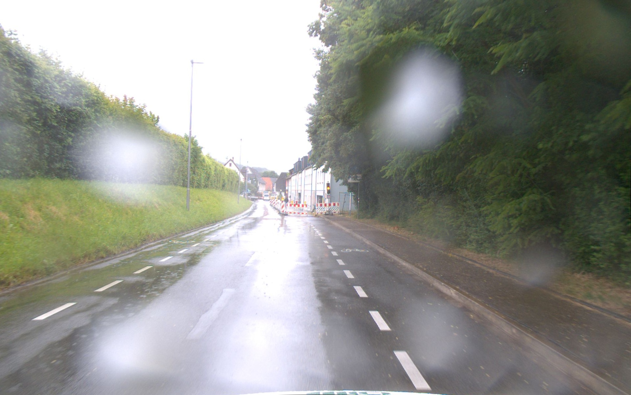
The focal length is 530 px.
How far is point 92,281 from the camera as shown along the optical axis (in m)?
11.9

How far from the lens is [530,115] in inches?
412

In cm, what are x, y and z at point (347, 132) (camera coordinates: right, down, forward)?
(127, -279, 2518)

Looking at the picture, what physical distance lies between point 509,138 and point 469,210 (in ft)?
10.3

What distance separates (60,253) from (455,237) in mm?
10113

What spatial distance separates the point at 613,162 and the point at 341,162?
24932mm

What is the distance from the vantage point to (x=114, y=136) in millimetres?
23402

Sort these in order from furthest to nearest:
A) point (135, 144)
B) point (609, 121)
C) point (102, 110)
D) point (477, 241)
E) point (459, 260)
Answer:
point (135, 144) → point (102, 110) → point (477, 241) → point (459, 260) → point (609, 121)

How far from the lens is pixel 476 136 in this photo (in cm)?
1125

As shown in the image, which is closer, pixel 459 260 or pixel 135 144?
pixel 459 260

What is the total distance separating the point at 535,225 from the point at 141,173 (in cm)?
2357

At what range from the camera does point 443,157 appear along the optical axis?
1373 cm

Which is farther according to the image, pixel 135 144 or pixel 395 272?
pixel 135 144

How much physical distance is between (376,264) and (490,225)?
3011 mm

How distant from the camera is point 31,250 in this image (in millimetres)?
10053

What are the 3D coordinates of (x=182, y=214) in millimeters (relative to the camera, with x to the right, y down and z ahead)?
(-6577, 902, 25226)

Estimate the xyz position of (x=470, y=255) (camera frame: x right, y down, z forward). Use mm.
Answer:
(3655, 1421, 12984)

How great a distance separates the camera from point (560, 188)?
10626 mm

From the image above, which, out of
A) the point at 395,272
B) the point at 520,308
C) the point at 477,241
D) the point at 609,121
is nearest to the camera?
the point at 520,308

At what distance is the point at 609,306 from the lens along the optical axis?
700 centimetres

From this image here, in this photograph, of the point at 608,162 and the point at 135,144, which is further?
the point at 135,144

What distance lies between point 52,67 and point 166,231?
6549 mm

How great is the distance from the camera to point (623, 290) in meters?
8.05
